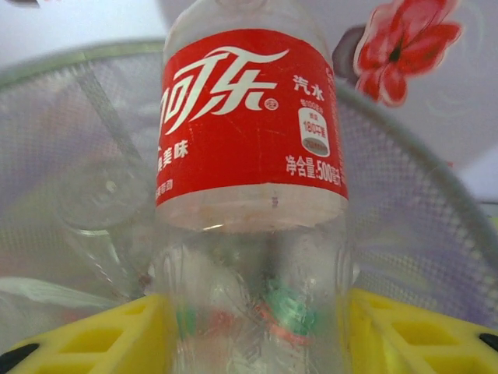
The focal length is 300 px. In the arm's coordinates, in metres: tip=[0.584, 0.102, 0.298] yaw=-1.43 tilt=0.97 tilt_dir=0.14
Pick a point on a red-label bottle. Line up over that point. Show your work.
Red-label bottle: at (249, 116)
Going straight down, the gripper lands at: (256, 306)
Error right in the picture ≈ -0.001 m
Error up in the picture ≈ 0.037 m
Picture right, in the arm's axes = (cos(yaw), sin(yaw)) = (cos(-1.43), sin(-1.43)) = (0.140, -0.990)
Picture up, in the arm's axes = (-sin(yaw), cos(yaw)) = (0.990, 0.140)
Move = error right × picture right + error up × picture up = -0.001 × (0.140, -0.990) + 0.037 × (0.990, 0.140) = (0.036, 0.006) m
Goal = tip + move = (0.584, 0.102) + (0.036, 0.006) = (0.620, 0.108) m
Length of the move = √(0.036² + 0.006²) = 0.036 m
Lined up already (within 0.02 m)? 0.036 ≥ 0.02, so no
